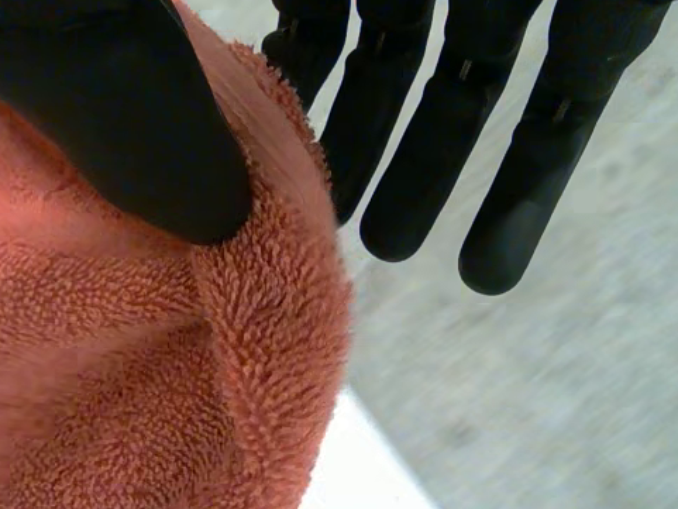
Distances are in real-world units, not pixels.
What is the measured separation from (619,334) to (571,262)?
0.259 feet

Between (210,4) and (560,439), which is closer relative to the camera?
(560,439)

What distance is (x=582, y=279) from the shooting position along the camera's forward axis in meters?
0.536

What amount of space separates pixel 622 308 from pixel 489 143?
0.210m

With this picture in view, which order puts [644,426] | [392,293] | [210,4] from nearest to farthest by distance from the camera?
[644,426] → [392,293] → [210,4]

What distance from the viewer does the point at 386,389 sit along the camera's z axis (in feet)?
1.995

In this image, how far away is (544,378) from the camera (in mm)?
540

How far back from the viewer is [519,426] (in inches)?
21.43

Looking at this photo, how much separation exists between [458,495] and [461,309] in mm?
190

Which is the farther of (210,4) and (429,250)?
(210,4)

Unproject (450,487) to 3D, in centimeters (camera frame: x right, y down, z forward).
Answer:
(11.5, 24.0, 56.5)

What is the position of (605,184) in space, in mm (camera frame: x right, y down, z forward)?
(254, -67, 538)

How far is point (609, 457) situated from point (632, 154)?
0.927ft

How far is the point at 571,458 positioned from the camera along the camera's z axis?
52.1 cm

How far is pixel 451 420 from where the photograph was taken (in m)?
0.574

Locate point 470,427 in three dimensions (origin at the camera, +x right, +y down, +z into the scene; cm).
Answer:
(13.4, 17.7, 56.5)

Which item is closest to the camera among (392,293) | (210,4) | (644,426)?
(644,426)

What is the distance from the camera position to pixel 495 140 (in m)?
0.590

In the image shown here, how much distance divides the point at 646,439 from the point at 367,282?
1.016ft

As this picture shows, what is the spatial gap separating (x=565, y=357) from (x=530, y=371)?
0.036 meters

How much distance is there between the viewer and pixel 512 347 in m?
0.557

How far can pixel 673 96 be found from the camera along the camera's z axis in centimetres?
52.3

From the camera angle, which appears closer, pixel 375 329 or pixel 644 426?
pixel 644 426
